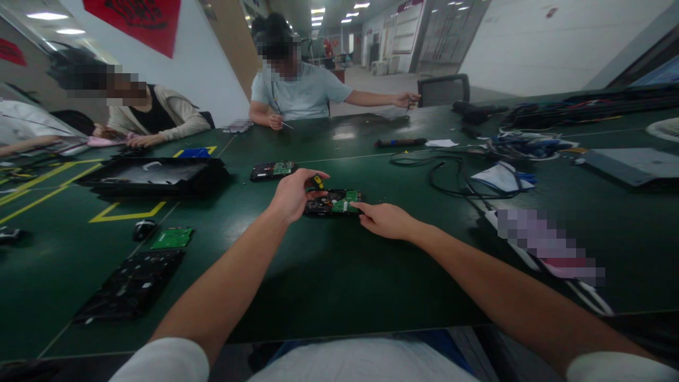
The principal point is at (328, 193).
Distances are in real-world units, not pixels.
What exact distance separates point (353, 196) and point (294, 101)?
40.24 inches

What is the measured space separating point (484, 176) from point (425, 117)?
0.681 meters

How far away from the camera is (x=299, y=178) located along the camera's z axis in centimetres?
26.0

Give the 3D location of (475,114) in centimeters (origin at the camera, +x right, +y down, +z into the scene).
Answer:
(71.7, -51.5, 82.4)

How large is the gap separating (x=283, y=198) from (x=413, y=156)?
1.766ft

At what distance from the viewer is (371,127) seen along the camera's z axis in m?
0.868

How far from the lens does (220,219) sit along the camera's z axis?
45.2 cm

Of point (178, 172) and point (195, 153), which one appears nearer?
point (178, 172)

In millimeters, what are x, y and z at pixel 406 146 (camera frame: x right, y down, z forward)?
(303, -248, 662)

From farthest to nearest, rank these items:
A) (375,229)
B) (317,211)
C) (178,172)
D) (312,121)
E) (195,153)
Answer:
(312,121)
(195,153)
(178,172)
(317,211)
(375,229)

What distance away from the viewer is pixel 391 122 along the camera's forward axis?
925mm

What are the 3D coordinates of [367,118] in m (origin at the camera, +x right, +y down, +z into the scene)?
(0.228, -0.590, 1.001)

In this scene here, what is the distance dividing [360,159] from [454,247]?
450 mm

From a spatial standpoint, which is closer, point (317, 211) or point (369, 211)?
point (369, 211)

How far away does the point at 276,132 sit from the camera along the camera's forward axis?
93.2 centimetres

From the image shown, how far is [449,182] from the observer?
472 mm

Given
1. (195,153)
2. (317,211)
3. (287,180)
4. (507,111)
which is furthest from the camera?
(507,111)

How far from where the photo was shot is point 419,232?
296 mm

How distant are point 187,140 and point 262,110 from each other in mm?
506

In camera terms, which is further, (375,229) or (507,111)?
(507,111)

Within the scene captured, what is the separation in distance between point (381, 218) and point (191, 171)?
0.589 meters

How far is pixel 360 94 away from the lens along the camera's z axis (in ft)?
3.343

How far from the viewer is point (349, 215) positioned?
1.280 ft
